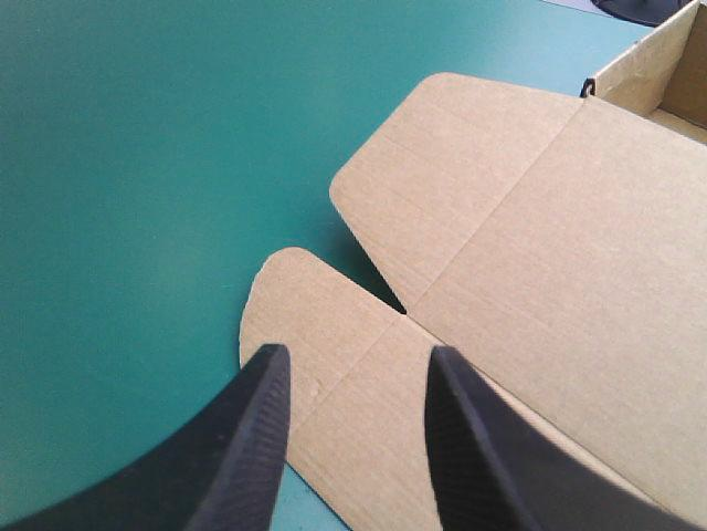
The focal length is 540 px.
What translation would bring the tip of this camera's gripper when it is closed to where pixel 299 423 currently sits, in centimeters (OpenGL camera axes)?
(-3.0, -6.7, -17.4)

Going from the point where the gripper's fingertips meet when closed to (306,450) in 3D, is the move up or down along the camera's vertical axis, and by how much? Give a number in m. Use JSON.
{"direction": "down", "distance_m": 0.079}

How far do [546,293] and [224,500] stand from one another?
0.865 ft

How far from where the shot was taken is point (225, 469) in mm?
72

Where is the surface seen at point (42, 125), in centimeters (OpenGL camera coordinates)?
(-26.1, 9.6, -46.5)

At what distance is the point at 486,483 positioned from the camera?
75 millimetres

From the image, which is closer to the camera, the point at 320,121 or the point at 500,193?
the point at 500,193

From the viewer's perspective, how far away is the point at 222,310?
349 millimetres

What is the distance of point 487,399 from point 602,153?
0.935 feet

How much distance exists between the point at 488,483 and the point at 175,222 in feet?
1.175

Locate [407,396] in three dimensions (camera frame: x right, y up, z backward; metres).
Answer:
(0.030, -0.086, -0.300)

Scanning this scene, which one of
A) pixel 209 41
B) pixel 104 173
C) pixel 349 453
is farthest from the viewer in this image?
pixel 209 41

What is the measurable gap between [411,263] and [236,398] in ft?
0.798

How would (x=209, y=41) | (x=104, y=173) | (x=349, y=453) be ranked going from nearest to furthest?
1. (x=349, y=453)
2. (x=104, y=173)
3. (x=209, y=41)

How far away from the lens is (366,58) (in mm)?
549

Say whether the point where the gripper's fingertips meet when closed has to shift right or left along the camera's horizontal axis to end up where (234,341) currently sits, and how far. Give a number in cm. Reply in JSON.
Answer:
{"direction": "left", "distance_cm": 7.3}

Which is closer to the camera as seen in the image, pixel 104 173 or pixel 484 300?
pixel 484 300

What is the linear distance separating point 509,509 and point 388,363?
25.0 centimetres

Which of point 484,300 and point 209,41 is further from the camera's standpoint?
point 209,41

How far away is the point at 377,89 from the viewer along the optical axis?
514mm

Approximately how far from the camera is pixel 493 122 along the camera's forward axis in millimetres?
365

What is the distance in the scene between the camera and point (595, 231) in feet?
1.020

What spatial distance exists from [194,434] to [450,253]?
258 mm

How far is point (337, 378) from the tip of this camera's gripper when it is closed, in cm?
19.2

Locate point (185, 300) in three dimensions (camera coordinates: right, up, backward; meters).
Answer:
(-0.108, -0.039, -0.354)

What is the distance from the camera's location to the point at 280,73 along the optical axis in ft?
1.735

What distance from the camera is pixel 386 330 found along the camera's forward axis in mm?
323
